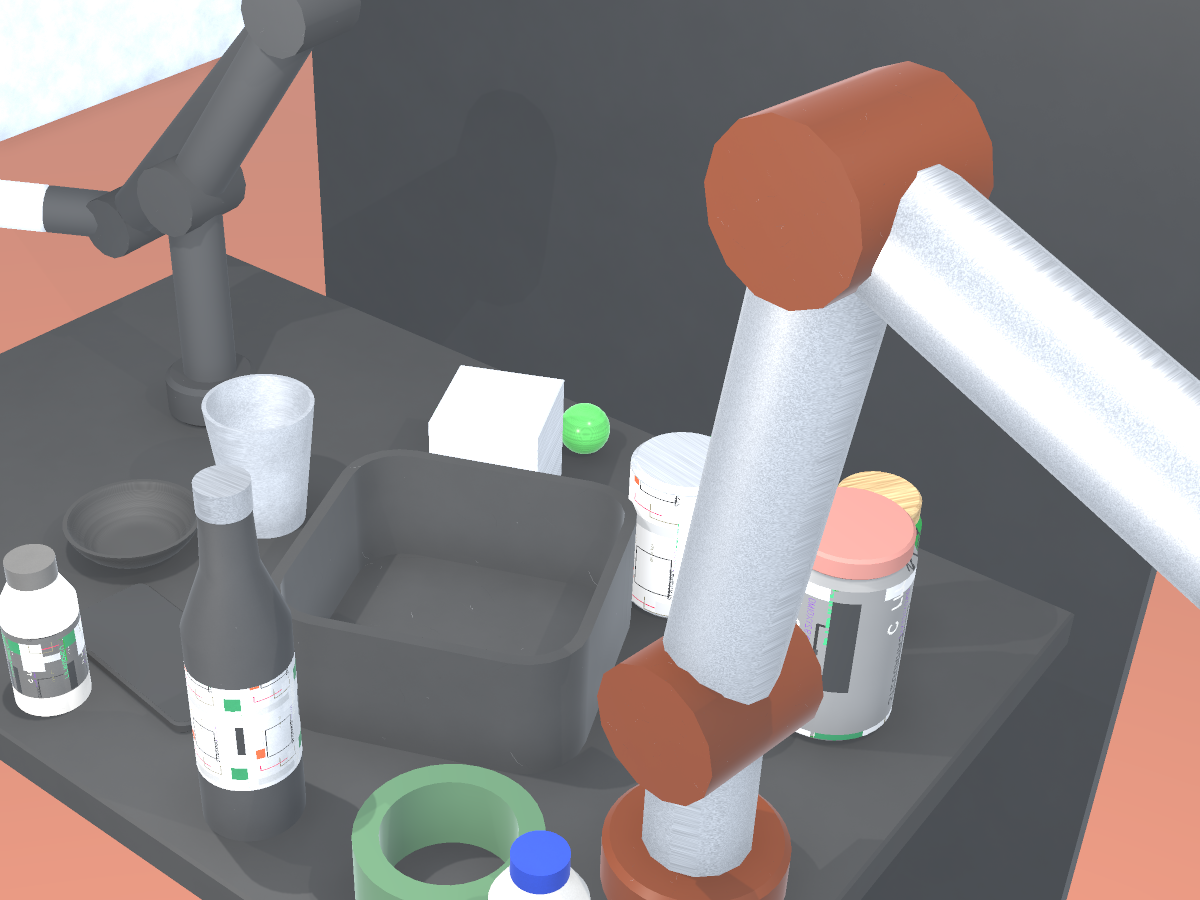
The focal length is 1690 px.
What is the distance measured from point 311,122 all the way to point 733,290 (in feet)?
7.364

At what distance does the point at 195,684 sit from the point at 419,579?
0.916ft

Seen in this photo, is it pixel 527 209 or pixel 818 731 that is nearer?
pixel 818 731

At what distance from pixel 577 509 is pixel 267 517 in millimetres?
229

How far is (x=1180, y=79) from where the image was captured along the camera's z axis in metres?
1.120

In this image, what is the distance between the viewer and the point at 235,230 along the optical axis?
3059 mm

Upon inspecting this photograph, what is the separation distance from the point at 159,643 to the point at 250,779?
0.623 feet

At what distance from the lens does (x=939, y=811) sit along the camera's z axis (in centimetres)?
154.0

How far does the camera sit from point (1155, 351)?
62.7 centimetres

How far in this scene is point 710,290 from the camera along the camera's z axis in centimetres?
143.9

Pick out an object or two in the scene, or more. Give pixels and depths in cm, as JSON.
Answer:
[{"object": "bin", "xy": [461, 587], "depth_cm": 117.3}, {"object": "bottle", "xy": [42, 634], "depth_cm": 102.0}]

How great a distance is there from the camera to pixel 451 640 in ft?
3.691

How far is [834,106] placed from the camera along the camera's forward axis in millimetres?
657

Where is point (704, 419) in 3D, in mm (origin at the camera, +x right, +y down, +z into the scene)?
(93, -27, 1507)

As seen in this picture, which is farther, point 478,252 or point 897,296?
point 478,252

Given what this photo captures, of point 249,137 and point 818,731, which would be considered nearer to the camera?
point 818,731

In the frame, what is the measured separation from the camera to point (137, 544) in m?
1.198

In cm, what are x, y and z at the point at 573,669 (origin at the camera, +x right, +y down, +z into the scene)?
(-1.6, 12.9, 99.8)
